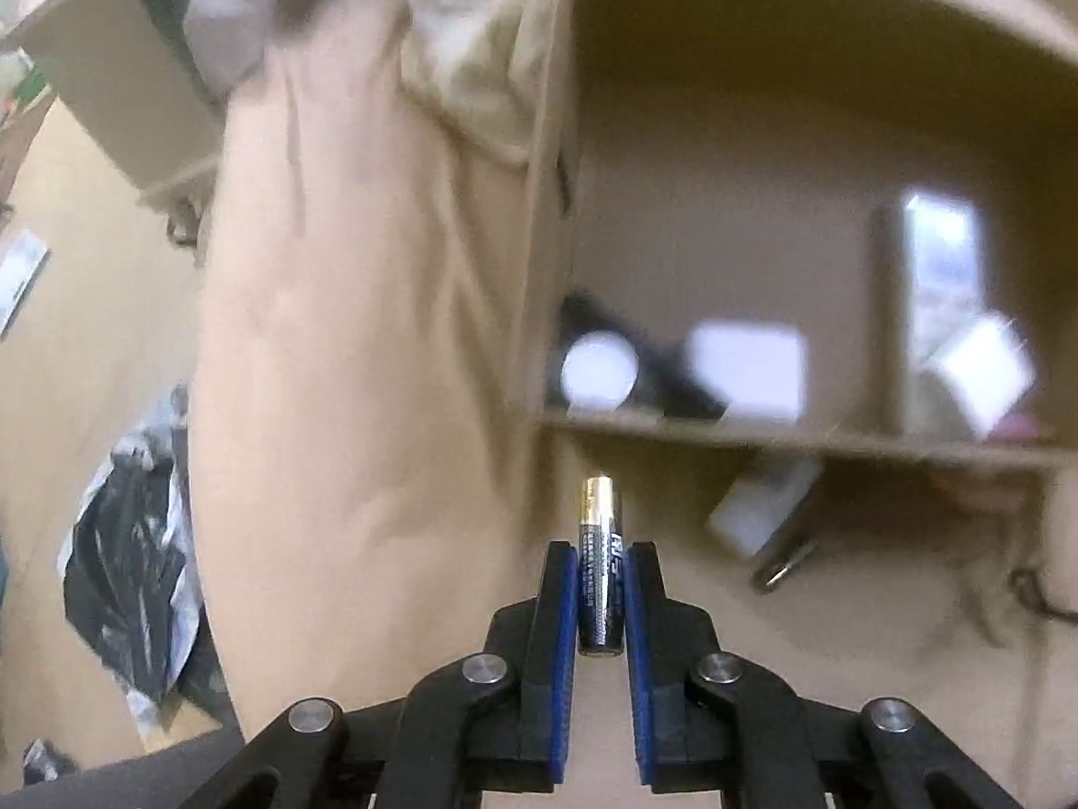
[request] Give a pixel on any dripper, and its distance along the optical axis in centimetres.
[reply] Can't see any dripper.
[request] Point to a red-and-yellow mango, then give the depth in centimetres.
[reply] Not in frame.
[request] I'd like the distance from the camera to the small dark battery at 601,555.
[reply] 11.4 cm.
